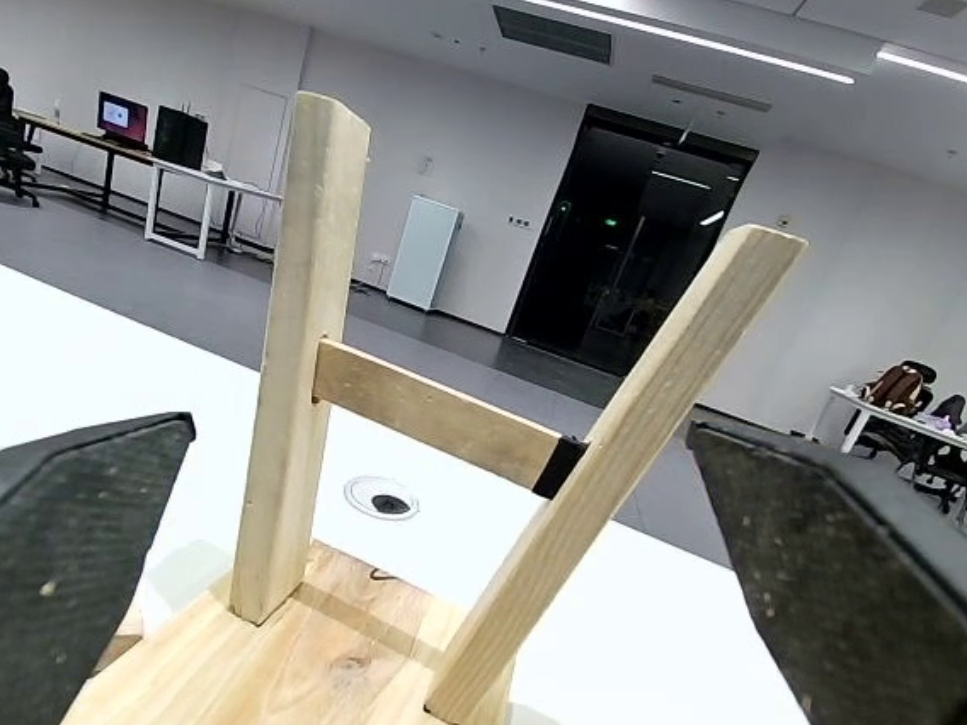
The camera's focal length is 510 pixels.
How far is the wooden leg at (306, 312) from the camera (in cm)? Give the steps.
Actual size ≈ 21.3 cm
Edge pixels: (266, 617), (335, 100)
Apparent size = √((335 − 266)² + (617 − 100)²) = 522 px
Distance from the camera = focal length × actual size ÷ apparent size = 510 × 21.3 ÷ 522 = 20.8 cm
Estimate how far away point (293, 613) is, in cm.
23.6
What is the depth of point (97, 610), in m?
0.069
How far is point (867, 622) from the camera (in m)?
0.055
